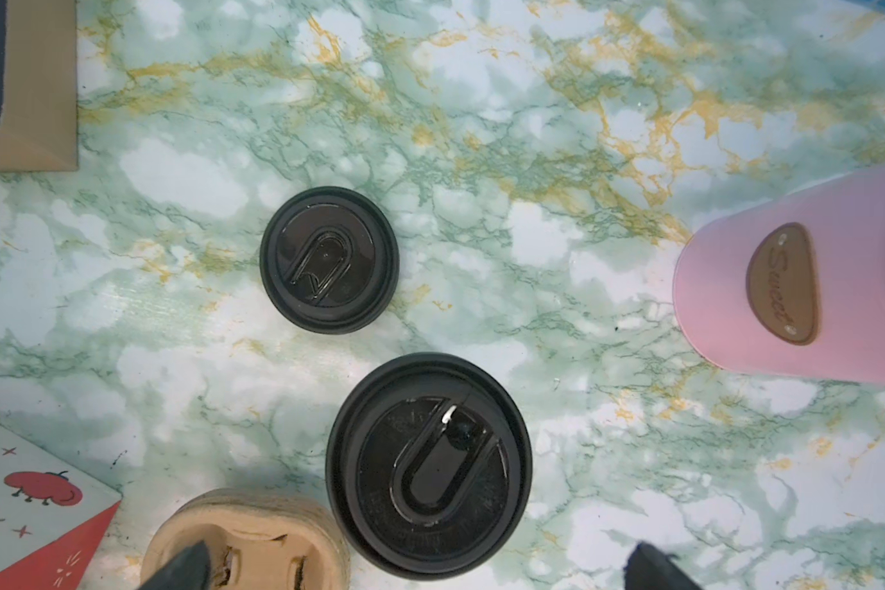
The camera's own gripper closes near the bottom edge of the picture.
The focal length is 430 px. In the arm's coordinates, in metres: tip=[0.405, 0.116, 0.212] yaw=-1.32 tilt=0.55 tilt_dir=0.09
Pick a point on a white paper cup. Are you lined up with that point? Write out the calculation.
White paper cup: pixel (427, 464)
Spot straight below the gripper: (388, 479)
Gap right in the picture: about 0.015 m
Gap up in the picture: about 0.005 m
Picture right, in the arm's axes = (cos(yaw), sin(yaw)) = (cos(-1.32), sin(-1.32)) = (0.248, -0.969)
Picture up, in the arm's axes = (-sin(yaw), cos(yaw)) = (0.969, 0.248)
Move = gap right * picture right + gap up * picture up = 0.015 * (0.248, -0.969) + 0.005 * (0.969, 0.248) = (0.009, -0.013) m
New position = tip + move = (0.405, 0.116) + (0.009, -0.013) = (0.414, 0.103) m
Distance to move = sqrt(0.009^2 + (-0.013)^2) = 0.016 m
Lined up (within 0.02 m)? 0.016 < 0.02, so yes
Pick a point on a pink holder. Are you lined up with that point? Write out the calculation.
Pink holder: pixel (831, 284)
Spot straight below the gripper: (388, 479)
Gap right in the picture: about 0.206 m
Gap up in the picture: about 0.077 m
Picture right, in the arm's axes = (cos(yaw), sin(yaw)) = (cos(-1.32), sin(-1.32)) = (0.248, -0.969)
Picture up, in the arm's axes = (-sin(yaw), cos(yaw)) = (0.969, 0.248)
Move = gap right * picture right + gap up * picture up = 0.206 * (0.248, -0.969) + 0.077 * (0.969, 0.248) = (0.126, -0.181) m
New position = tip + move = (0.405, 0.116) + (0.126, -0.181) = (0.531, -0.065) m
Distance to move = sqrt(0.126^2 + (-0.181)^2) = 0.221 m
Lined up (within 0.02 m)? 0.221 >= 0.02, so no
